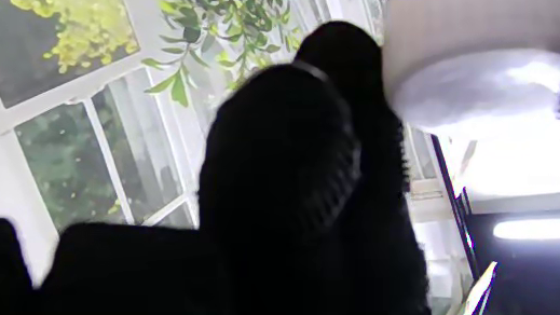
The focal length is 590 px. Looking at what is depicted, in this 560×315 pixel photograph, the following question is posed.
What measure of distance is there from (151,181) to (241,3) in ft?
1.110

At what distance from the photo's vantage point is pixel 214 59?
786mm

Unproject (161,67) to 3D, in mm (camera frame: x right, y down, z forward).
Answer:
(-142, -108, 690)

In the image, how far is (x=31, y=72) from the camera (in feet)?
1.763

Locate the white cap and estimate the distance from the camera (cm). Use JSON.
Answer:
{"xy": [479, 30], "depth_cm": 8.1}

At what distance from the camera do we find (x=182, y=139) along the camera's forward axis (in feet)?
2.355

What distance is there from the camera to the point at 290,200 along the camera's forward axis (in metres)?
0.073

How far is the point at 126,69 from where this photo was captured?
0.643m

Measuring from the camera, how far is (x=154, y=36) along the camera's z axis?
68.6cm

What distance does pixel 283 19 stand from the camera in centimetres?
99.0

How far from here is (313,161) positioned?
74 mm

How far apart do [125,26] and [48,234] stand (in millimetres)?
247

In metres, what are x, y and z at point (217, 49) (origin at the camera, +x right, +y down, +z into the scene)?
(-0.087, -0.149, 0.799)
